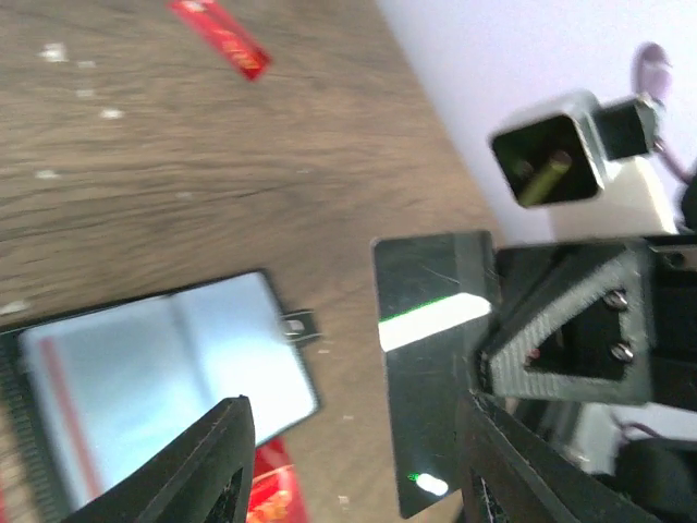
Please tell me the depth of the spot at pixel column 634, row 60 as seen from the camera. approximately 53.4 cm
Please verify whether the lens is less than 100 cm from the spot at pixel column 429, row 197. yes
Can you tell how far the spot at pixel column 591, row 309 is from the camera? approximately 17.1 cm
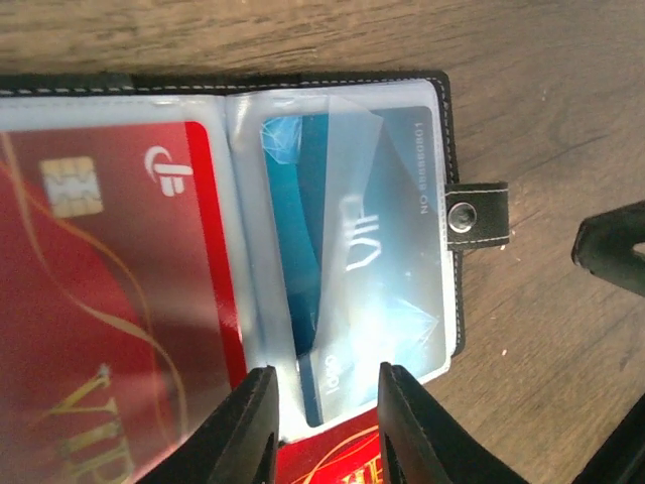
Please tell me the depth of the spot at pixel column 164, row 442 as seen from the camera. approximately 9.1 cm
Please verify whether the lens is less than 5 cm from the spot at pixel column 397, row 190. no
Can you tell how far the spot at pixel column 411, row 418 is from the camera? approximately 6.6 cm
